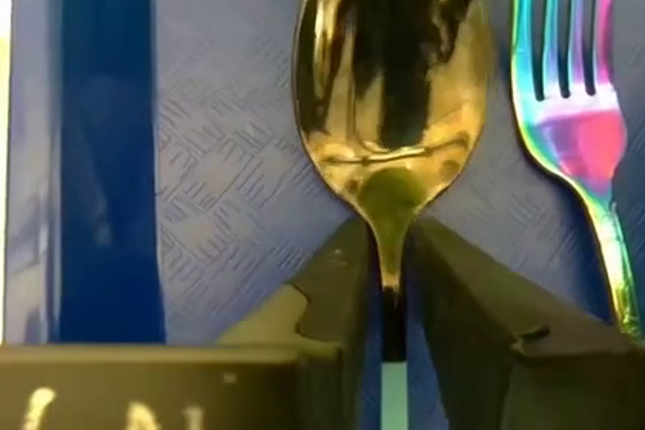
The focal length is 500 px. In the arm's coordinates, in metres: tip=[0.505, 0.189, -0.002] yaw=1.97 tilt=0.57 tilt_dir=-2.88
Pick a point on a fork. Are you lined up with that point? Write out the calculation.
Fork: at (576, 79)
Going straight down, the gripper lands at: (388, 247)
Gap right in the image ≈ 0.040 m
Gap up in the image ≈ 0.035 m
Image right, in the arm's axes = (cos(yaw), sin(yaw)) = (cos(1.97), sin(1.97)) = (-0.389, 0.921)
Image up, in the arm's axes = (-sin(yaw), cos(yaw)) = (-0.921, -0.389)
Move = gap right × image right + gap up × image up = 0.040 × (-0.389, 0.921) + 0.035 × (-0.921, -0.389) = (-0.048, 0.023) m
Target = tip + move = (0.505, 0.189) + (-0.048, 0.023) = (0.457, 0.212) m
Length of the move = √((-0.048)² + 0.023²) = 0.053 m
Lined up (within 0.02 m)? 0.053 ≥ 0.02, so no
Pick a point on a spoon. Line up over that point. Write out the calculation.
Spoon: at (386, 48)
Going straight down, the gripper lands at: (388, 247)
Gap right in the image ≈ -0.003 m
Gap up in the image ≈ 0.037 m
Image right, in the arm's axes = (cos(yaw), sin(yaw)) = (cos(1.97), sin(1.97)) = (-0.389, 0.921)
Image up, in the arm's axes = (-sin(yaw), cos(yaw)) = (-0.921, -0.389)
Move = gap right × image right + gap up × image up = -0.003 × (-0.389, 0.921) + 0.037 × (-0.921, -0.389) = (-0.033, -0.017) m
Target = tip + move = (0.505, 0.189) + (-0.033, -0.017) = (0.472, 0.172) m
Length of the move = √((-0.033)² + (-0.017)²) = 0.037 m
Lined up before moving (within 0.02 m)? 0.037 ≥ 0.02, so no
